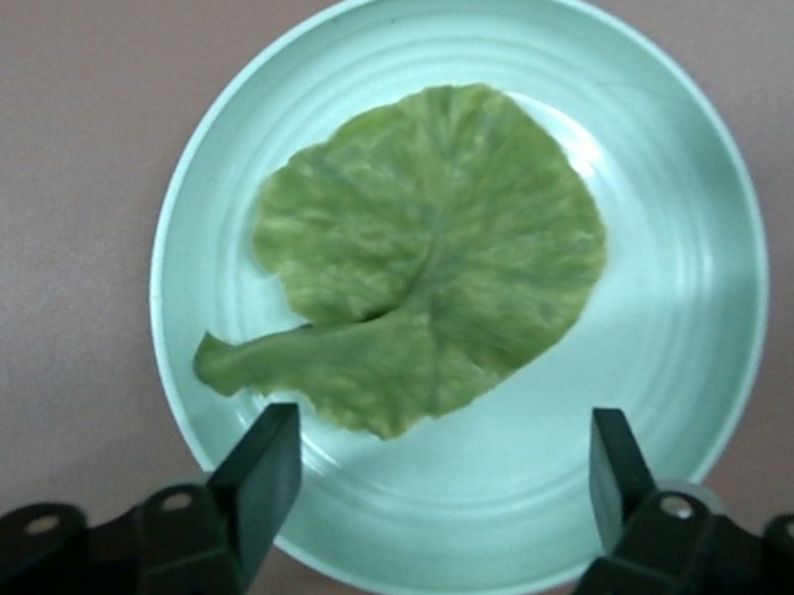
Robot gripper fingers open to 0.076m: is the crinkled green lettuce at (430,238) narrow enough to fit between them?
Nope
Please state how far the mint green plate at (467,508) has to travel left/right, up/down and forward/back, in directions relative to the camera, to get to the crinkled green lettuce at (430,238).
0.012m to the left, 0.090m up and 0.002m forward
